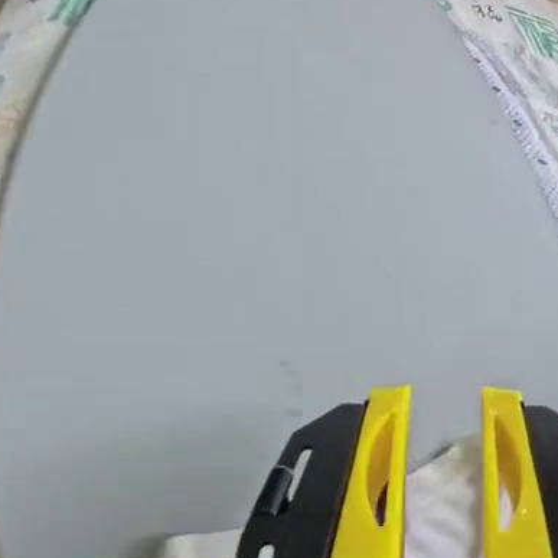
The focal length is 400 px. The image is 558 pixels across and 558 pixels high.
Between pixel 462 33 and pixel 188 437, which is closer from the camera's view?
pixel 188 437

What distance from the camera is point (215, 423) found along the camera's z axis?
0.218 m

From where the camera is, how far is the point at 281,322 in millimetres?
252

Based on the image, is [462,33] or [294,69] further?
[462,33]

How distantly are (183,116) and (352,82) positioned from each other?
0.539 ft

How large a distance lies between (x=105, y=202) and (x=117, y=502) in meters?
0.193

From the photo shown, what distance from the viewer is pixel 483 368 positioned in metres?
0.244

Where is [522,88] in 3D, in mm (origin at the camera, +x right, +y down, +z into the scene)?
(297, -281, 465)

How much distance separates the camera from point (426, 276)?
280 mm

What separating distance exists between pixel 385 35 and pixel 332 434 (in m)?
0.504

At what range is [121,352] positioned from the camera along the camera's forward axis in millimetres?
237

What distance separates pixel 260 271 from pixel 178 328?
0.062m

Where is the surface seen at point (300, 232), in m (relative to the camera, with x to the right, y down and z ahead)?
(0.014, -0.032, 0.287)

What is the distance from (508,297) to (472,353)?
2.63 inches

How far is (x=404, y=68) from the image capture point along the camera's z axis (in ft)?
1.382

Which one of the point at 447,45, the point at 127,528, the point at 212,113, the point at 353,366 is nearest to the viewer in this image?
the point at 127,528

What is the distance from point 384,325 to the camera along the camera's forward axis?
0.256 meters

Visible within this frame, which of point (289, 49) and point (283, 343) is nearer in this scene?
point (283, 343)

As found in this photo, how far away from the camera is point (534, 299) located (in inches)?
11.10

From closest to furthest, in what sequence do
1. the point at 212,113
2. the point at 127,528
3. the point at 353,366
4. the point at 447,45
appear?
the point at 127,528 < the point at 353,366 < the point at 212,113 < the point at 447,45

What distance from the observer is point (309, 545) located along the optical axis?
68mm

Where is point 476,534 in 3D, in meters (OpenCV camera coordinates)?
(0.106, 0.147, 0.181)

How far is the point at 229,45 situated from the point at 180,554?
426 mm
